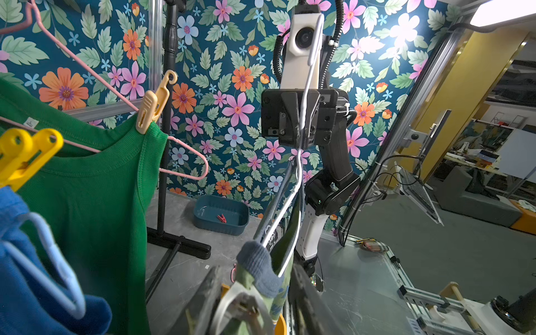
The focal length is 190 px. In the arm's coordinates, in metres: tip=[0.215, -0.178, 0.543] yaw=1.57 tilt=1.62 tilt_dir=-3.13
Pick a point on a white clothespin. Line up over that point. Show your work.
White clothespin: pixel (241, 307)
Going straight down, the gripper lands at: (259, 274)
Offset right in the image ~ -0.009 m
Offset up in the image ~ -0.022 m
Image right, in the arm's axes = (cos(yaw), sin(yaw)) = (cos(1.57), sin(1.57)) = (0.001, 1.000)
Image up, in the arm's axes = (-sin(yaw), cos(yaw)) = (-1.000, 0.001)
Move = offset right * image right + offset up * image up = -0.009 * (0.001, 1.000) + (-0.022) * (-1.000, 0.001) = (0.022, -0.009) m
New position = tip + move = (0.215, -0.178) + (0.022, -0.009) = (0.237, -0.187) m
Distance to move = sqrt(0.022**2 + (-0.009)**2) = 0.024 m
Lined up before the move (within 0.02 m)? 0.024 >= 0.02, so no
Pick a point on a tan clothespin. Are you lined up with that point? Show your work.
Tan clothespin: pixel (152, 107)
Going straight down, the gripper lands at: (259, 274)
Offset right in the image ~ -0.124 m
Offset up in the image ~ 0.144 m
Image right, in the arm's axes = (cos(yaw), sin(yaw)) = (cos(1.57), sin(1.57)) = (0.001, 1.000)
Image up, in the arm's axes = (-sin(yaw), cos(yaw)) = (-1.000, 0.001)
Move = offset right * image right + offset up * image up = -0.124 * (0.001, 1.000) + 0.144 * (-1.000, 0.001) = (-0.144, -0.124) m
New position = tip + move = (0.215, -0.178) + (-0.144, -0.124) = (0.071, -0.302) m
Distance to move = sqrt((-0.144)**2 + (-0.124)**2) = 0.190 m
Lined up (within 0.02 m)? 0.190 >= 0.02, so no
